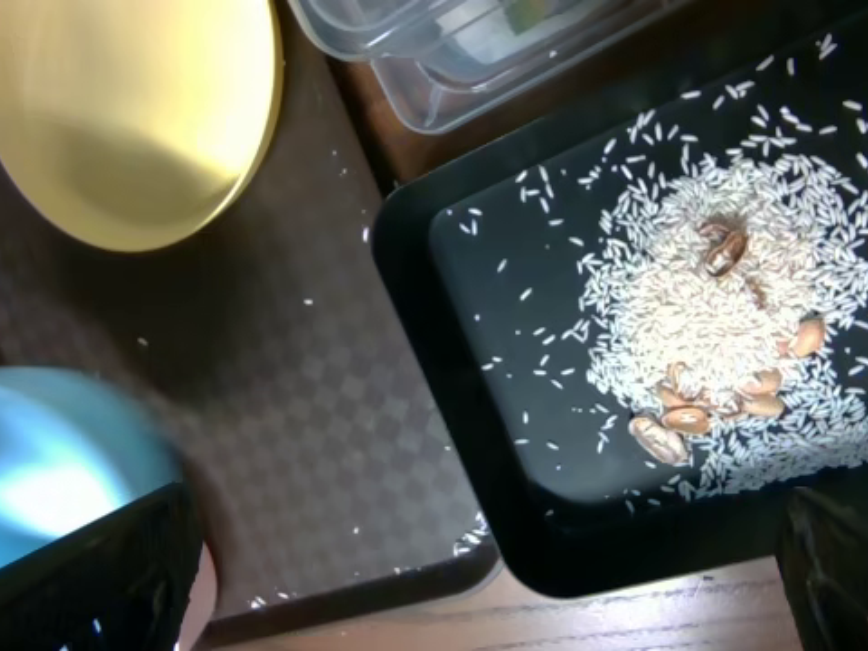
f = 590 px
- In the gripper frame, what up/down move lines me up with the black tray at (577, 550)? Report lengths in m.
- Down by 0.140 m.
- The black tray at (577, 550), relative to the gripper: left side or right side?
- Right.
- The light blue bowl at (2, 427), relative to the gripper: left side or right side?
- Left.
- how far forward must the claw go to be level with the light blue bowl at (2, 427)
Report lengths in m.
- About 0.120 m.
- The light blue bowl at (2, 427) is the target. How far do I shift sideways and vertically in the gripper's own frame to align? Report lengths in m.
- Left by 0.191 m and down by 0.063 m.
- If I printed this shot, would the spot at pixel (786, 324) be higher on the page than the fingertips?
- Yes.
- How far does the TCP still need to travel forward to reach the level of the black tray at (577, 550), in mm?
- About 134 mm.
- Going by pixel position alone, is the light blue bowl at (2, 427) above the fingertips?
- Yes.
